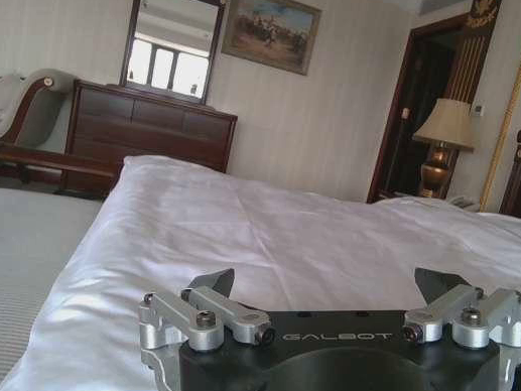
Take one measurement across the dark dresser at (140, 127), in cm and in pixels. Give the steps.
Actual size ~ 114.0 cm
Edges: (71, 117), (230, 140)
Apparent size = sqrt((230 - 71)**2 + (140 - 117)**2) = 161 px
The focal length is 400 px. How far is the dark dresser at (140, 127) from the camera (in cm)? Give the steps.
Distance = focal length * actual size / apparent size = 400 * 114.0 / 161 = 283.2 cm
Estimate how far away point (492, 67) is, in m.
2.839
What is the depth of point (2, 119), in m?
2.478
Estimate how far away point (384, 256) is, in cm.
99.3
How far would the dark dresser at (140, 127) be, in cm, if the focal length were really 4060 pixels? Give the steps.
Distance = focal length * actual size / apparent size = 4060 * 114.0 / 161 = 2874.8 cm
